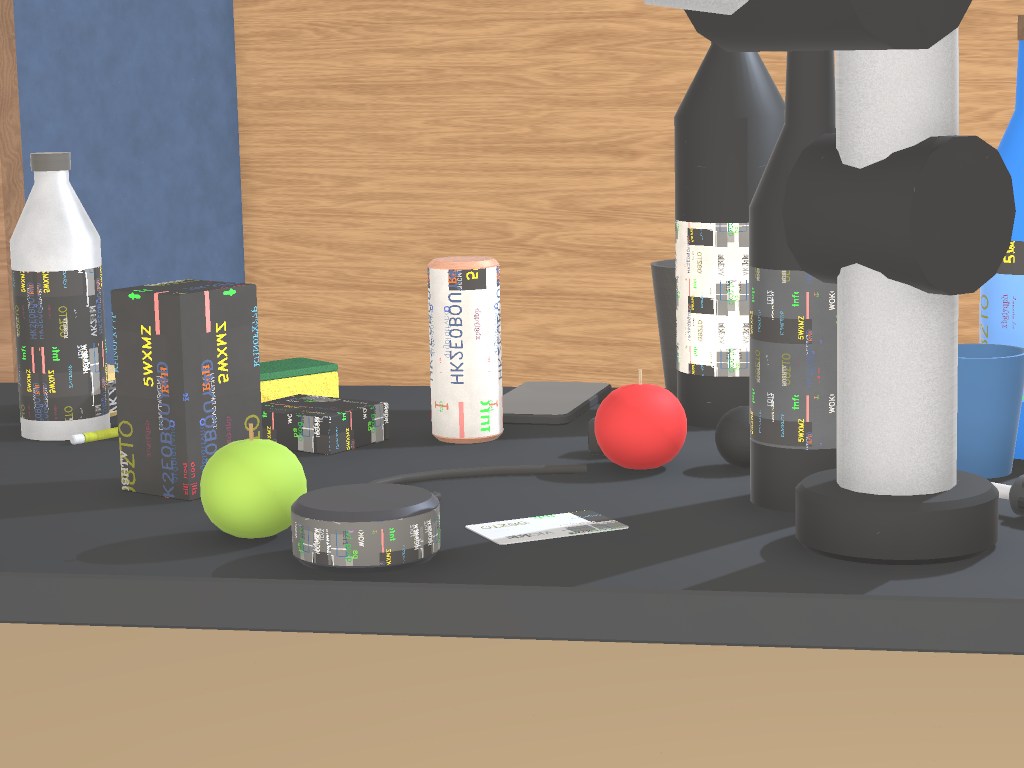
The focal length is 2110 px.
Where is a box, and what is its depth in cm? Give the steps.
Pixel: (183, 380)
Opposite edges: (183, 280), (192, 500)
Span in pixels = √((192 − 183)² + (500 − 280)²) = 220 px
True span ≈ 14.6 cm
Depth = focal length × true span / span in pixels = 2110 × 14.6 / 220 = 140.0 cm
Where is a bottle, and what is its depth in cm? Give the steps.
Pixel: (58, 309)
Opposite edges: (49, 152), (66, 439)
Span in pixels = √((66 − 49)² + (439 − 152)²) = 288 px
True span ≈ 21.7 cm
Depth = focal length × true span / span in pixels = 2110 × 21.7 / 288 = 159.0 cm
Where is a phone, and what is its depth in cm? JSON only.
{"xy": [551, 402], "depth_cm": 167.4}
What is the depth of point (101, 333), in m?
1.618
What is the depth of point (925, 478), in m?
1.183
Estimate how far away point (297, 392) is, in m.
1.691
